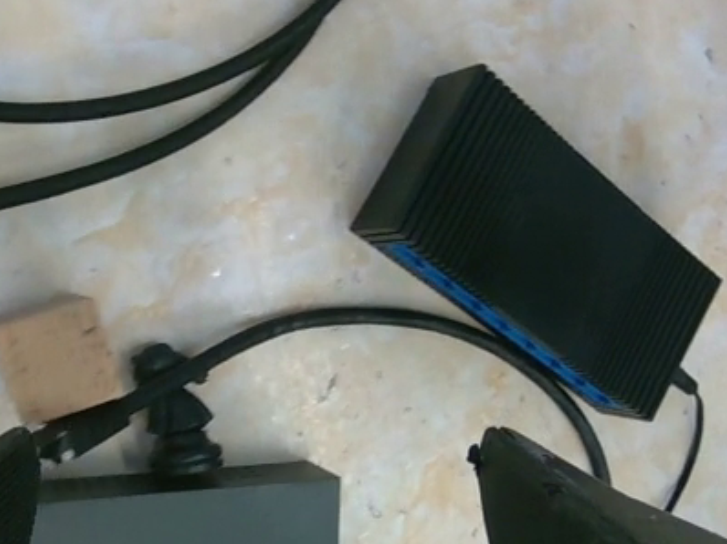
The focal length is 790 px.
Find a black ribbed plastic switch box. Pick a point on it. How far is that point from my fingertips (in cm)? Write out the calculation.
Where the fingertips would meet: pixel (259, 449), depth ≈ 14.9 cm
Black ribbed plastic switch box: pixel (495, 214), depth ≈ 27.2 cm
Forward = object depth - fingertip depth = 27.2 - 14.9 = 12.3 cm
Right of the fingertips ≈ 8.1 cm
Down from the fingertips ≈ -6.5 cm
Total distance = sqrt(forward^2 + right^2 + down^2) = sqrt(12.3^2 + 8.1^2 + (-6.5)^2) = 16.1 cm
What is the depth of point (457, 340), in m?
0.302
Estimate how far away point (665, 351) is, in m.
0.305
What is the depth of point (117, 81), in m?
0.247
